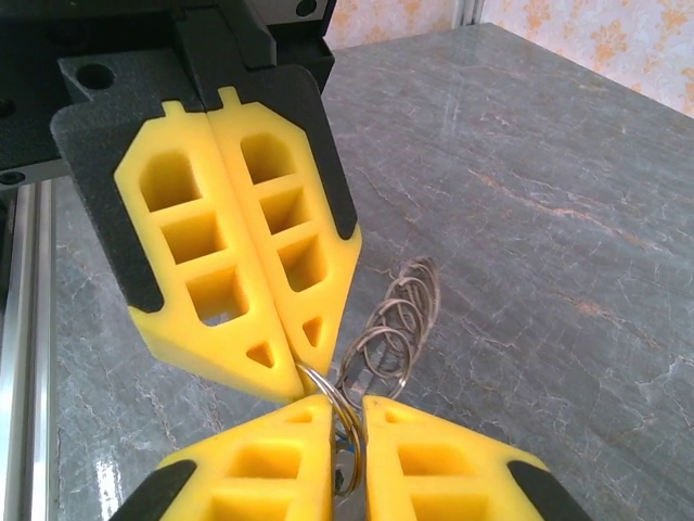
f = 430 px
> Estimate the distance from the camera to pixel (240, 142). No need to be exact.
Looks like 9 centimetres.
> Guess how far pixel (168, 310) is from the lens. No need to be exact.
Estimated at 8 centimetres.
> Which is the far one, pixel (168, 354) or pixel (468, 428)?
Pixel (468, 428) sits farther back.
